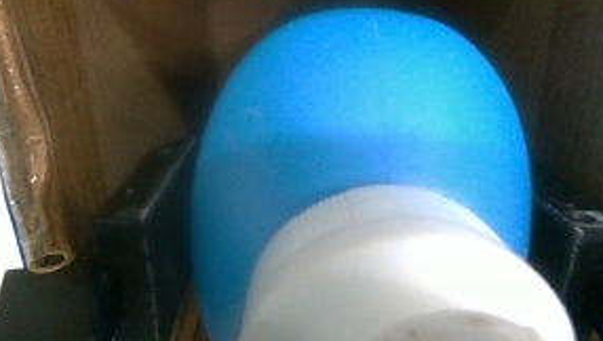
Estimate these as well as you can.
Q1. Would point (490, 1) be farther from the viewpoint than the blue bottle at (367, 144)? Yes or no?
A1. yes

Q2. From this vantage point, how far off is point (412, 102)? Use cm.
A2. 7.0

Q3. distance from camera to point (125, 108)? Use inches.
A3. 3.6

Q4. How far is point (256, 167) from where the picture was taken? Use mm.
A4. 73

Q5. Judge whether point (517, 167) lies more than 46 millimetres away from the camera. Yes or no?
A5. yes

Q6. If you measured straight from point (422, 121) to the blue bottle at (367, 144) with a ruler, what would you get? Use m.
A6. 0.009

